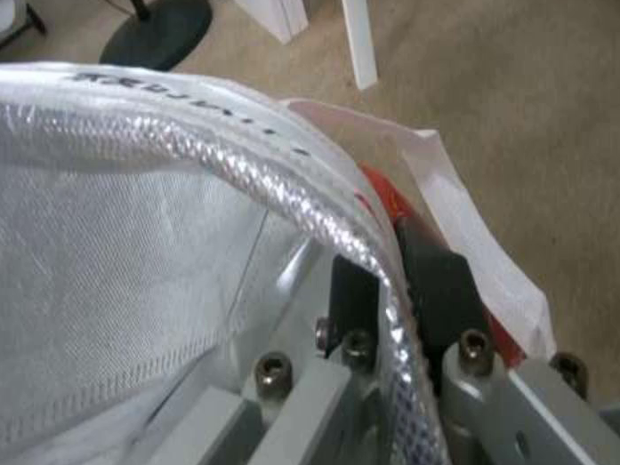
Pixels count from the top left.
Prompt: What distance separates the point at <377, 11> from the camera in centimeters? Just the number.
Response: 115.2

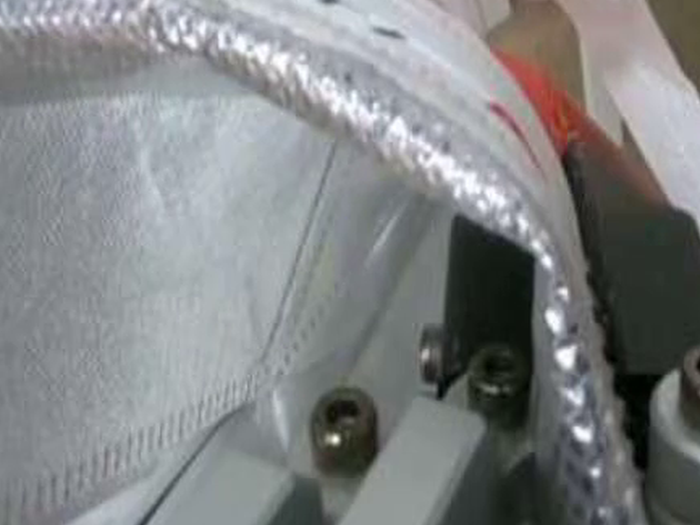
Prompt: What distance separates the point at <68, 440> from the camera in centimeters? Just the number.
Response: 19.1

